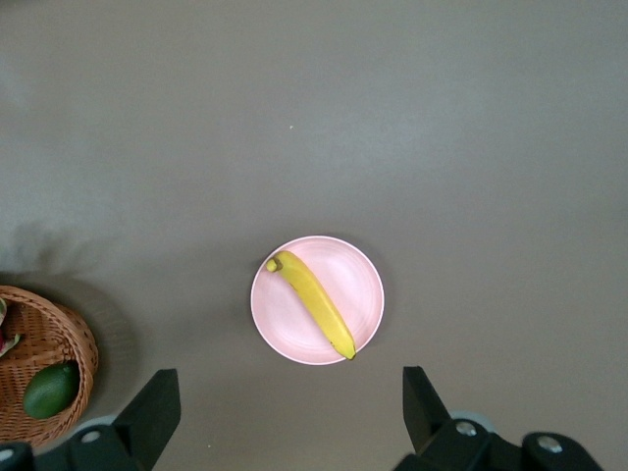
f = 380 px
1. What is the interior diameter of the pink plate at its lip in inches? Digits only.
7.1
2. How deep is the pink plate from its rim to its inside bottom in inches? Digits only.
0.6
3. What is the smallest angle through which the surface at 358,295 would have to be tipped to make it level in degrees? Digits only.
10
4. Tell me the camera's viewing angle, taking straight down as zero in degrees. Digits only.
7
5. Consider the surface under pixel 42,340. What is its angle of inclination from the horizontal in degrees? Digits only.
3
